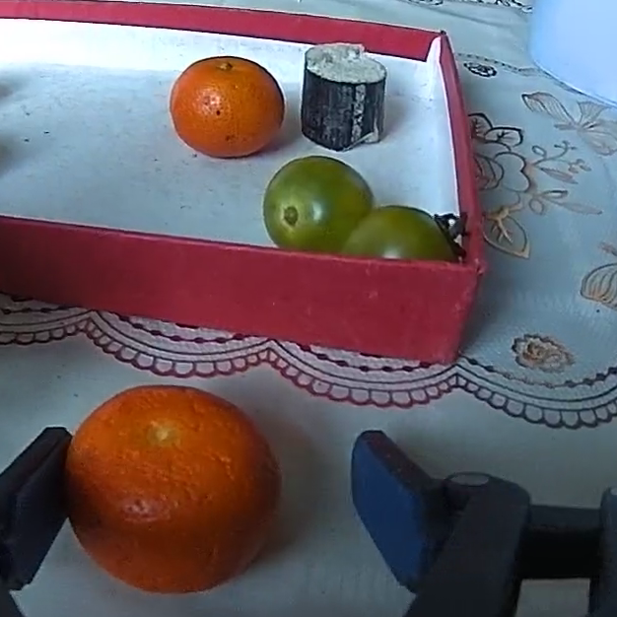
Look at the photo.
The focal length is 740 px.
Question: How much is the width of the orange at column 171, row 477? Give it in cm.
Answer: 3.6

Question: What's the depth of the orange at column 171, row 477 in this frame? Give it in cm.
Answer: 11.6

